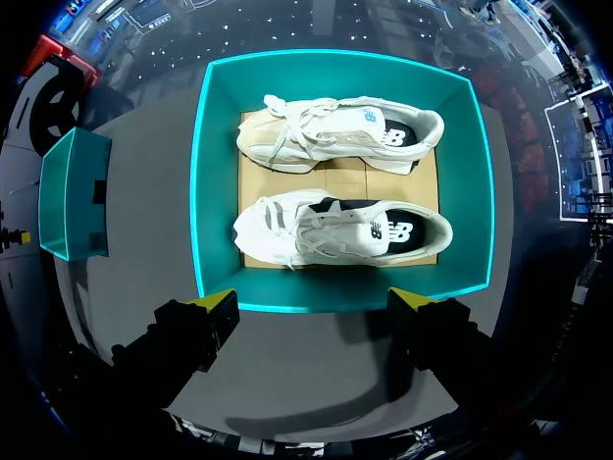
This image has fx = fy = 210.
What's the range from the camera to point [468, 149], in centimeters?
22.0
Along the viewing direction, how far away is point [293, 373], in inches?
14.2
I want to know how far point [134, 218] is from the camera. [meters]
0.342
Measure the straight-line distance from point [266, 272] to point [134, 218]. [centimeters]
32.8
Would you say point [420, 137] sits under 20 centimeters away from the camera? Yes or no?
No
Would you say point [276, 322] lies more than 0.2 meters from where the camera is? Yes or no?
Yes
